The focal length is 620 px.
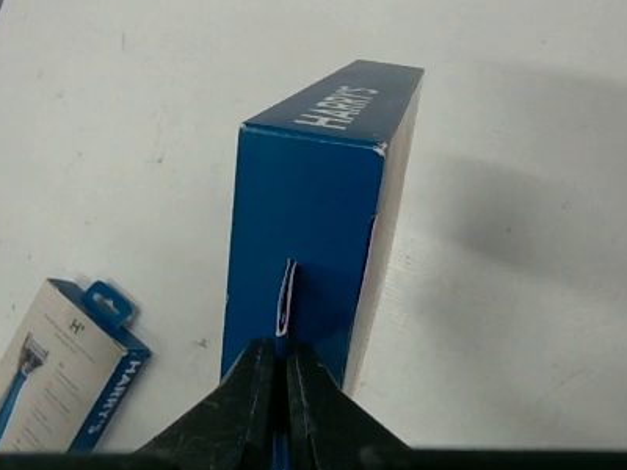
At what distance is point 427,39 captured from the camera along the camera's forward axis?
47.0 cm

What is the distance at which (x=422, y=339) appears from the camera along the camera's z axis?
0.430 metres

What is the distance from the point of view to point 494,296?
0.417 metres

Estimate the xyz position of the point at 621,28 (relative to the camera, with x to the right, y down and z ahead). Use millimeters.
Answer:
(202, -135, 419)

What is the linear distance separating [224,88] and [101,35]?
0.536 feet

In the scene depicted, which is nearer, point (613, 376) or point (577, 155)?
point (613, 376)

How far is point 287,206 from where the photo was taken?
0.143 m

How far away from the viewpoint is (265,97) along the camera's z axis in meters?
0.514

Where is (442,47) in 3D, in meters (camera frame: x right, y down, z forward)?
(0.095, -0.137, 0.464)

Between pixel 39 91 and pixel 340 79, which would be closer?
pixel 340 79

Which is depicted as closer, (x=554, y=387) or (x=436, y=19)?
(x=554, y=387)

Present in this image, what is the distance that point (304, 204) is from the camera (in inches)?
5.60

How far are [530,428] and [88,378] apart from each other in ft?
1.102

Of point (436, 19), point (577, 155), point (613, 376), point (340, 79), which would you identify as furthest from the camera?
point (436, 19)

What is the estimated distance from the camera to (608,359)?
1.262 feet

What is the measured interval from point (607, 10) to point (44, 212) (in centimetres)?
50.1

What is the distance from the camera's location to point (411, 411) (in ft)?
1.388

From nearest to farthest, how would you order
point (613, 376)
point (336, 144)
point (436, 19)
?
point (336, 144) → point (613, 376) → point (436, 19)

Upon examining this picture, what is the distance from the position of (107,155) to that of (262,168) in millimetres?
468

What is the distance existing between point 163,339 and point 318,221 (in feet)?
1.307

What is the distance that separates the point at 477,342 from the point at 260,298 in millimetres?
296

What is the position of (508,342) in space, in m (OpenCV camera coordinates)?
(0.128, 0.071, 0.408)

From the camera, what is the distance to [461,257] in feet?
1.411
